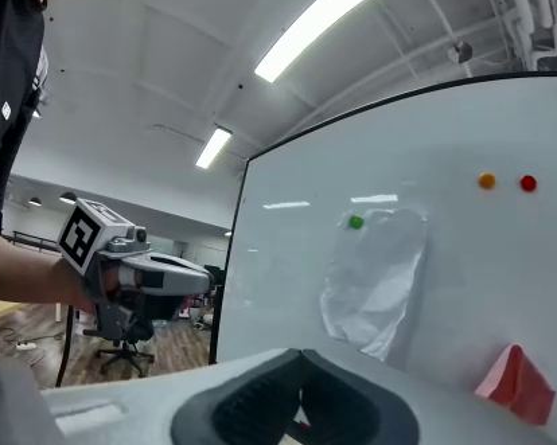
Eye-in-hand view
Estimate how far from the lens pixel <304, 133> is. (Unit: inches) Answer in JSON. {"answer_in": 27.8}
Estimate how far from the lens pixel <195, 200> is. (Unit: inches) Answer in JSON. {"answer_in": 174.6}
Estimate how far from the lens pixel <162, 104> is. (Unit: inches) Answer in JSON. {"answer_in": 123.0}
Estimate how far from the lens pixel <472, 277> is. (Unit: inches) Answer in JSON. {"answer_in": 9.6}
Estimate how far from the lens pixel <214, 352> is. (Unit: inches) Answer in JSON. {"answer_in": 28.8}
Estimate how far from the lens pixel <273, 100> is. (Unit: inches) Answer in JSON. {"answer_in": 115.1}
